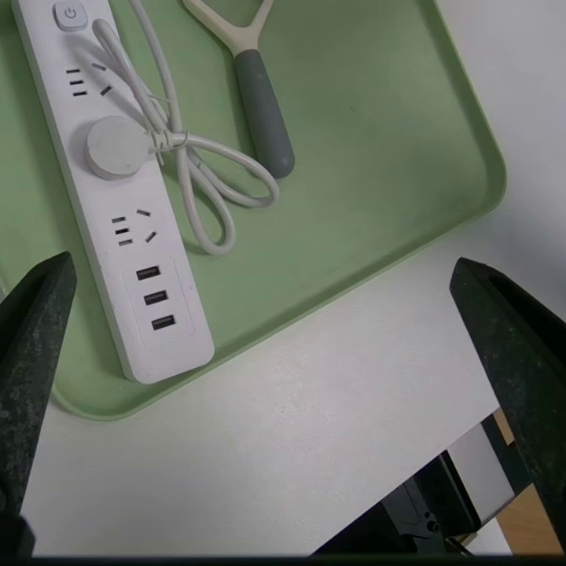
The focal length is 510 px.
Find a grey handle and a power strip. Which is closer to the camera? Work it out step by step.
Grey handle: pixel (270, 136), depth ≈ 32.3 cm
Power strip: pixel (123, 211), depth ≈ 27.3 cm
Comparison: 27.3 < 32.3
Closer: power strip
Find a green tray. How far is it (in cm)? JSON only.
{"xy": [399, 174], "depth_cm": 38.0}
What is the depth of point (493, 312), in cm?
10.4
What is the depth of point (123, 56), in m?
0.276
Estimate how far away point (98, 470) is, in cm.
28.6
